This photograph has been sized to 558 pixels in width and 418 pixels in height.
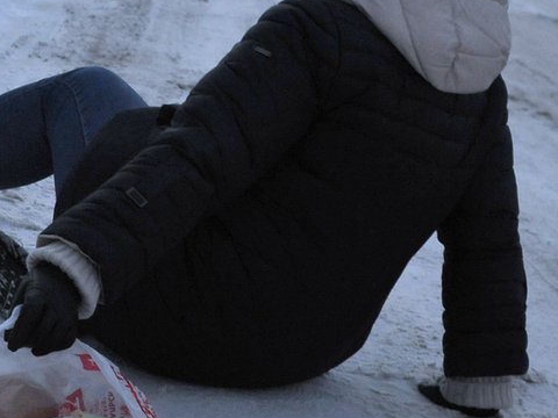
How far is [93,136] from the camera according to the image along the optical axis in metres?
3.08

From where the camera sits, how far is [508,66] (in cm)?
964

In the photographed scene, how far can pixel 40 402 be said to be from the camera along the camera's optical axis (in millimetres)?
2590

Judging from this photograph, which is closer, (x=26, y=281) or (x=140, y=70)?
(x=26, y=281)

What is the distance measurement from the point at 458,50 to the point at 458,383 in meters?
0.89

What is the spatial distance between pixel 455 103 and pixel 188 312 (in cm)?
69

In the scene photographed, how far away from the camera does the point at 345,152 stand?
2.71m

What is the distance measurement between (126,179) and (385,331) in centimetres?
155

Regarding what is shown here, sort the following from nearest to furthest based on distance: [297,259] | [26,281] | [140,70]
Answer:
[26,281], [297,259], [140,70]

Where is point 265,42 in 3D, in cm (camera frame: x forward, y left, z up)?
(259, 2, 31)

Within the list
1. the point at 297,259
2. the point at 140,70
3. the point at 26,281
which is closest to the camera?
the point at 26,281

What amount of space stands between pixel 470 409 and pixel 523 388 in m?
0.37

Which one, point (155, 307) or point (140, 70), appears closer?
point (155, 307)

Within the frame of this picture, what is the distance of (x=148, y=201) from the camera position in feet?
8.12

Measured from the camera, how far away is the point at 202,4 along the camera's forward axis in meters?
10.5

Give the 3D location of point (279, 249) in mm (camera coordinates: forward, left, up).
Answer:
(2805, -1, -81)

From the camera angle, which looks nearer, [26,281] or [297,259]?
[26,281]

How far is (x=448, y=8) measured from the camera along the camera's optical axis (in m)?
2.65

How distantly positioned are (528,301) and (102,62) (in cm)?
368

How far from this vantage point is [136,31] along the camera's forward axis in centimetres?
866

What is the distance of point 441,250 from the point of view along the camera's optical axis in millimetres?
4839

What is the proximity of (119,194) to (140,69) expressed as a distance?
495cm

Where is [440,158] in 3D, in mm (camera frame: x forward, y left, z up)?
(2793, -320, 101)
